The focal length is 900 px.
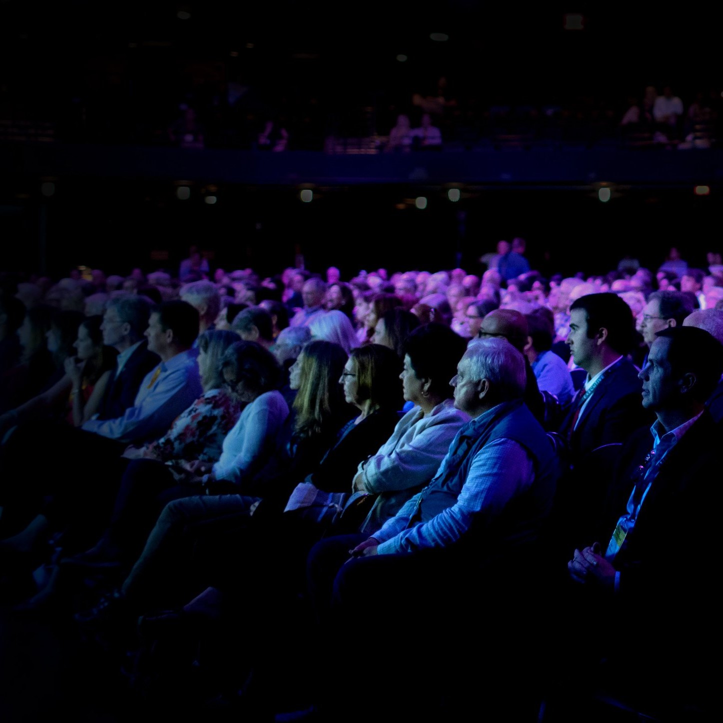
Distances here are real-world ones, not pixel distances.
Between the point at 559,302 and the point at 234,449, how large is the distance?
4425 mm

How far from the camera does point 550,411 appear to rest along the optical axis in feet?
12.5

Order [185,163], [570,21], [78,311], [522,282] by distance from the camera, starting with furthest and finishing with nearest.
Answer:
1. [570,21]
2. [185,163]
3. [522,282]
4. [78,311]

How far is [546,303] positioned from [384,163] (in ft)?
24.2

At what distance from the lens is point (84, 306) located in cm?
671

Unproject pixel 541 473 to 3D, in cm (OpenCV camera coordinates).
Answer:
(51, 32, 254)

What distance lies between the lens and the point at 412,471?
9.48ft

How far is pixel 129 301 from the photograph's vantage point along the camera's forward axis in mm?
4887

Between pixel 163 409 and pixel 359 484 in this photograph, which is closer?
pixel 359 484

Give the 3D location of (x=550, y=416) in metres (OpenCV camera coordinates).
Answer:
(0.80, 0.23, 3.80)

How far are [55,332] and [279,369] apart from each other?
5.74ft

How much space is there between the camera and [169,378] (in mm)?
4305

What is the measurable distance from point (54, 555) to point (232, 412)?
115cm

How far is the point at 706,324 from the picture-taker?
349 cm

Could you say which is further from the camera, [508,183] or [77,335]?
[508,183]

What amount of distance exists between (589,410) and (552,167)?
11.9m

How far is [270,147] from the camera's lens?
15.2 meters

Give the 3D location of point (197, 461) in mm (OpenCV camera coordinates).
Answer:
(-694, 423, 3807)

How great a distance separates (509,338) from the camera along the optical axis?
3.74m

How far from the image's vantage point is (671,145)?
46.1 ft

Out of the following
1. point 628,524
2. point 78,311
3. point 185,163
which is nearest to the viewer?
point 628,524

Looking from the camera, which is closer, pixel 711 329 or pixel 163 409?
pixel 711 329

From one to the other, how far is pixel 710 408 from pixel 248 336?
2.61m
